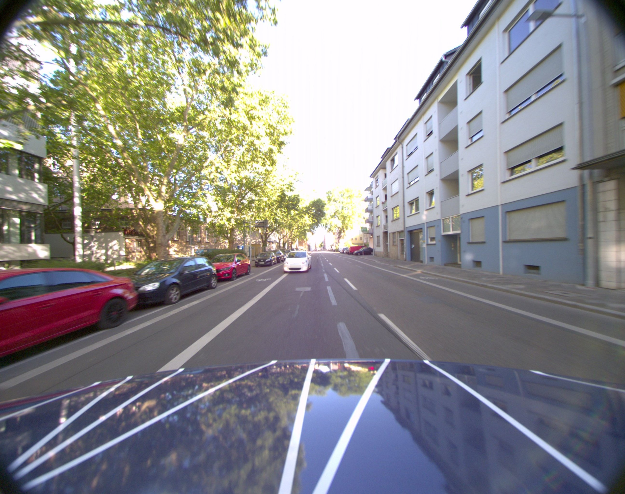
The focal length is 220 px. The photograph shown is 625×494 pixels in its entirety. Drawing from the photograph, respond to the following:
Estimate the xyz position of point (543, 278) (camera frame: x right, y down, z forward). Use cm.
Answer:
(892, 114, 853)

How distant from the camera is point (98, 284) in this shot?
4731mm

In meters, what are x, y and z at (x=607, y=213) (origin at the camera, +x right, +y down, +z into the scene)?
(8.82, -1.08, 6.58)

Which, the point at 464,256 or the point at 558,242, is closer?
the point at 558,242

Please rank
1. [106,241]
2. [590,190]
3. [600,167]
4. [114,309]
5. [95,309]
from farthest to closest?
[106,241] > [590,190] > [600,167] > [114,309] > [95,309]

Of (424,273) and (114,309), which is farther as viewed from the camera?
(424,273)

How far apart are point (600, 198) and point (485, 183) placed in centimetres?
494

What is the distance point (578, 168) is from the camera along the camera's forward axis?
7299 mm

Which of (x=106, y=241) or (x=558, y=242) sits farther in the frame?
(x=106, y=241)

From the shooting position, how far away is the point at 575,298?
648 centimetres

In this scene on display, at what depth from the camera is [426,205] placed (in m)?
17.6

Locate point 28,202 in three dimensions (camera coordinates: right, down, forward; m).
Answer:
(-21.14, -3.49, 16.29)

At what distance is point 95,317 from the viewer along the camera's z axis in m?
4.39

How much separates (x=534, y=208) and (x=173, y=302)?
45.5 ft

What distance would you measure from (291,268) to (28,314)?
10925 mm

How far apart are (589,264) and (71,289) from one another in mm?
13470

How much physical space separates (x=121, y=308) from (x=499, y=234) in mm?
14661

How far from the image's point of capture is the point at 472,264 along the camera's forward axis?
41.1 feet

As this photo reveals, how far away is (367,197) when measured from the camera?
54.1 metres

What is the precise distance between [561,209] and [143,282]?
14.4 m

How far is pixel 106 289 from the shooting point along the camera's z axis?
15.9 feet

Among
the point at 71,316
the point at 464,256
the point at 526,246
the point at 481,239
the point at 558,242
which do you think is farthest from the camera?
the point at 464,256

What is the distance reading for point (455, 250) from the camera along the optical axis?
51.1 feet
